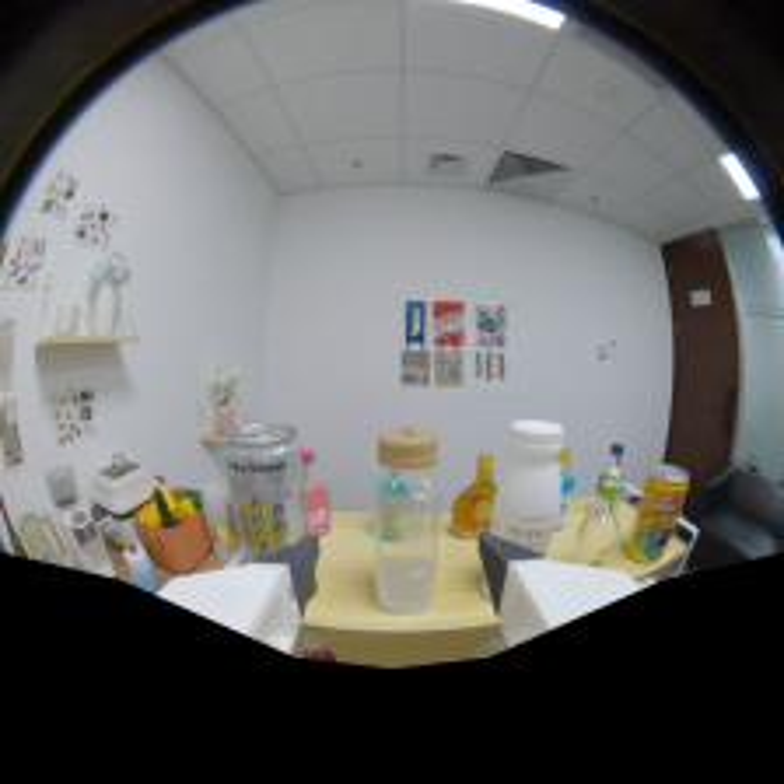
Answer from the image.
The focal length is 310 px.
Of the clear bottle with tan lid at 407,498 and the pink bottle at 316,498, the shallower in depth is the clear bottle with tan lid.
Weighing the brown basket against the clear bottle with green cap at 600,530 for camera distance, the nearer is the clear bottle with green cap.
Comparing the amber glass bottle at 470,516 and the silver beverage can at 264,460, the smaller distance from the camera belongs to the silver beverage can.
